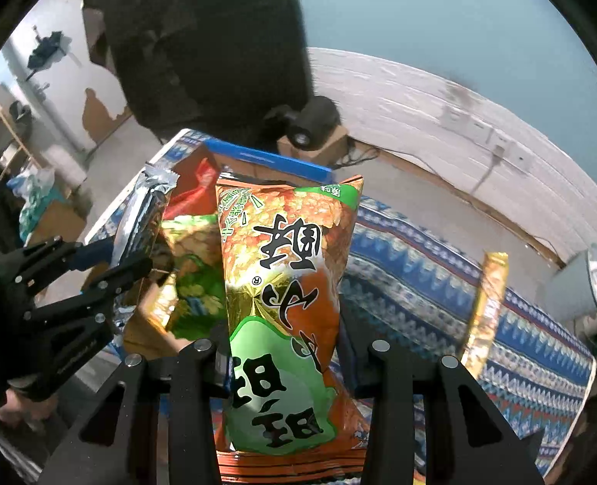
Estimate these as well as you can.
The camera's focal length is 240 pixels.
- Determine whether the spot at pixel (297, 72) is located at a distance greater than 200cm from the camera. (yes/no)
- No.
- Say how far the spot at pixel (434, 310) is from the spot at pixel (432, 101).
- 63.5cm.
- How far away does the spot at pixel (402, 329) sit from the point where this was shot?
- 26.0cm.
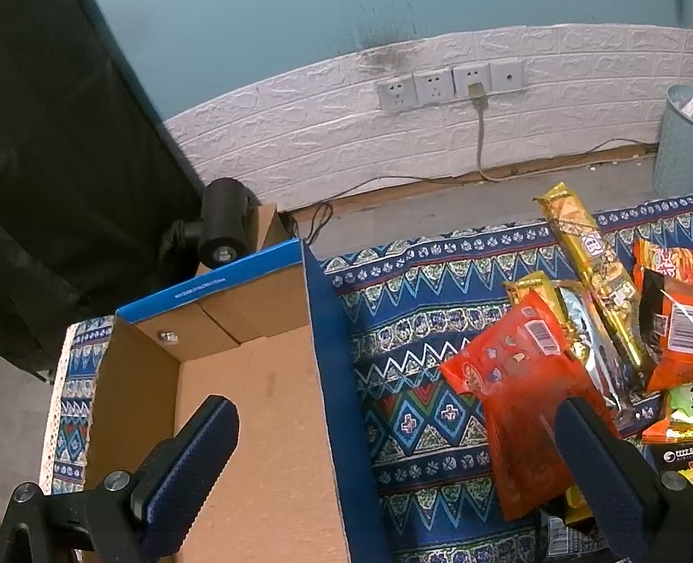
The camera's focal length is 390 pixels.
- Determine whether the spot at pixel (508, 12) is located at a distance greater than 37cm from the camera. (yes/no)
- Yes.
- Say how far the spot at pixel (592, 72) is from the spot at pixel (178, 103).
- 96.2cm.
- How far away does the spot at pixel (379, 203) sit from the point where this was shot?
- 100.4cm.
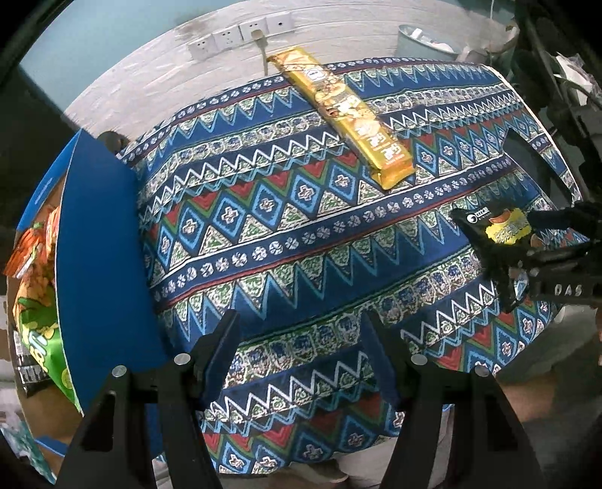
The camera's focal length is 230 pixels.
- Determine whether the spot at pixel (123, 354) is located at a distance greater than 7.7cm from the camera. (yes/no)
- Yes.
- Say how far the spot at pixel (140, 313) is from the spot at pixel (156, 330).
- 2.3cm.
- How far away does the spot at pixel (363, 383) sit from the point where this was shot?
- 14.5cm.
